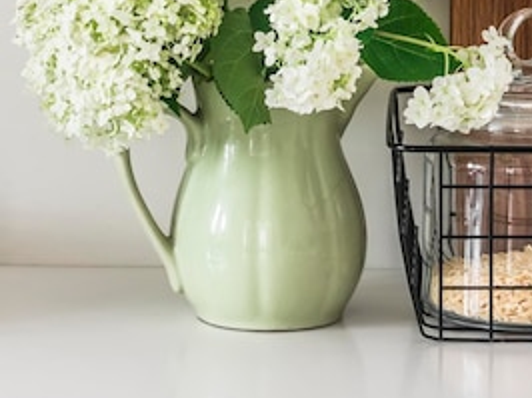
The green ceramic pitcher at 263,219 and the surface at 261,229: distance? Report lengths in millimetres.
Estimated: 6 millimetres.
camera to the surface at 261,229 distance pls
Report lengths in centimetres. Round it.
Depth: 143 centimetres.
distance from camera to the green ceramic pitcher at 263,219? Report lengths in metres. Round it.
1.43 metres.
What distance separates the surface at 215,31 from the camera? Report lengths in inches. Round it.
I'd estimate 56 inches.
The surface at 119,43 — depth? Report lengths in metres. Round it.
Its depth is about 1.37 metres.
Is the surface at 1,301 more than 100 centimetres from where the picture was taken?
yes
